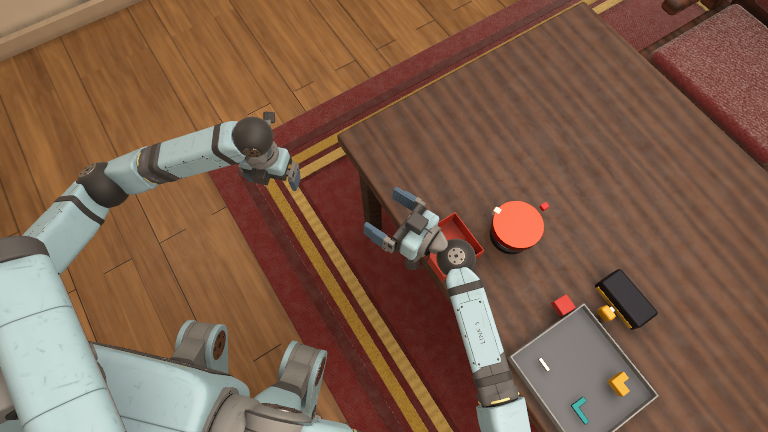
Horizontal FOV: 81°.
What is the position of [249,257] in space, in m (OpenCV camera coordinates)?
(-0.606, 0.187, 2.042)

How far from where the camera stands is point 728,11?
186.7 centimetres

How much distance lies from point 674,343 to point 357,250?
123.4cm

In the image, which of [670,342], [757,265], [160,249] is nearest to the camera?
[670,342]

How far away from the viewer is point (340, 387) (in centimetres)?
181.7

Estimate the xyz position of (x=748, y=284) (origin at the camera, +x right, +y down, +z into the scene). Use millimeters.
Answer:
(966, 182, 1201)

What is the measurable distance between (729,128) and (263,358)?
6.610 ft

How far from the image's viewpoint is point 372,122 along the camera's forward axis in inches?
54.71

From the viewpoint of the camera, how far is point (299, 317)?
75.61 inches

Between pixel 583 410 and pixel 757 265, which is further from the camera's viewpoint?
pixel 757 265

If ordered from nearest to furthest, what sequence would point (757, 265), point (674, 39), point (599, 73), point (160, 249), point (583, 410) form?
1. point (583, 410)
2. point (757, 265)
3. point (599, 73)
4. point (674, 39)
5. point (160, 249)

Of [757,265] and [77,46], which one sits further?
[77,46]

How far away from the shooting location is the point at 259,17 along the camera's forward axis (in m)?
2.565

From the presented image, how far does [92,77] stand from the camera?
241.3 cm

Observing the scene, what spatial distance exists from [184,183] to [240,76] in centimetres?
66.1

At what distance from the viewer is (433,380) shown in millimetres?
1818

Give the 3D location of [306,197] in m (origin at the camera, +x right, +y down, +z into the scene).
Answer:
(-0.364, -0.087, 2.127)

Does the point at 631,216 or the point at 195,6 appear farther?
the point at 195,6

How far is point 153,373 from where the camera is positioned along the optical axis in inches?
26.01

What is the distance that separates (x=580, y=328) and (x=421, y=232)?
0.560 metres

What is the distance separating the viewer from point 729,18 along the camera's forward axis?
1.852 metres

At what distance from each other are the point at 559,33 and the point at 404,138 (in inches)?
26.15

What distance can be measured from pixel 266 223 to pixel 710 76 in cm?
191.5
